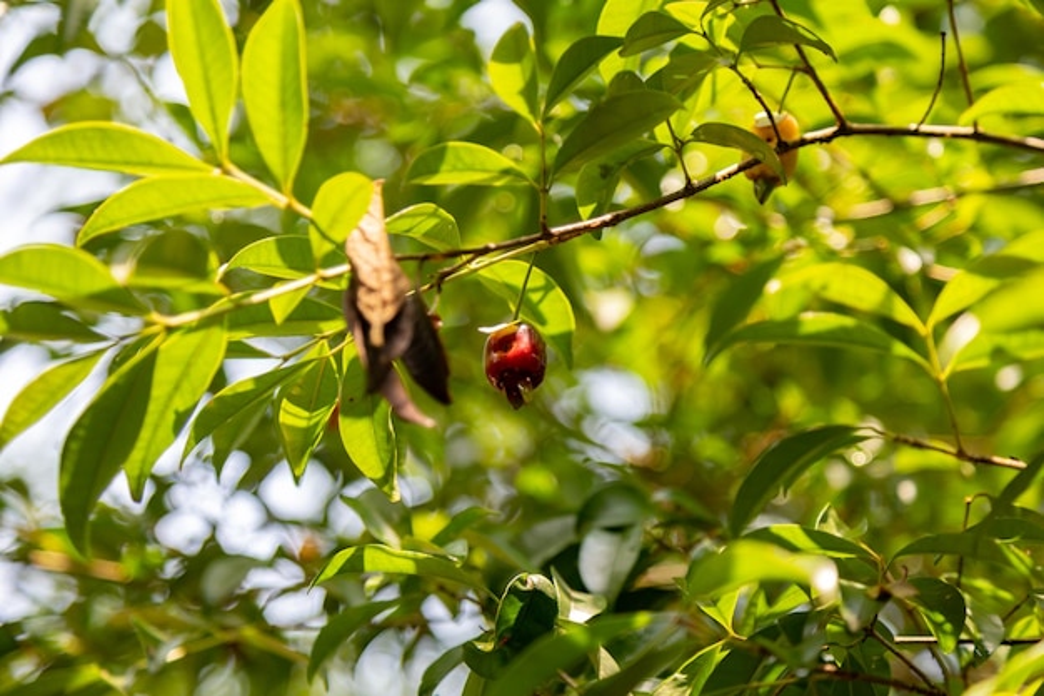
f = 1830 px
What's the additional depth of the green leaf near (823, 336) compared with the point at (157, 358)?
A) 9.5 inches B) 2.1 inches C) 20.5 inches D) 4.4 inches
D
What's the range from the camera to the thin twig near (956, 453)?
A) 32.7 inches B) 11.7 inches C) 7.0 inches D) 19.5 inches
D
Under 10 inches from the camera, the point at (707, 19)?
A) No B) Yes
A
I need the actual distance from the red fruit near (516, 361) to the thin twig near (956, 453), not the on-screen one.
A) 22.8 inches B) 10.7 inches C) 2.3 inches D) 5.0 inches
D
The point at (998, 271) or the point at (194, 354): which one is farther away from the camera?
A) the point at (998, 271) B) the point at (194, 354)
A
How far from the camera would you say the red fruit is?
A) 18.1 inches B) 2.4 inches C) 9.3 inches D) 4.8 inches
A
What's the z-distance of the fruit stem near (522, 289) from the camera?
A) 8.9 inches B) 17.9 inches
B
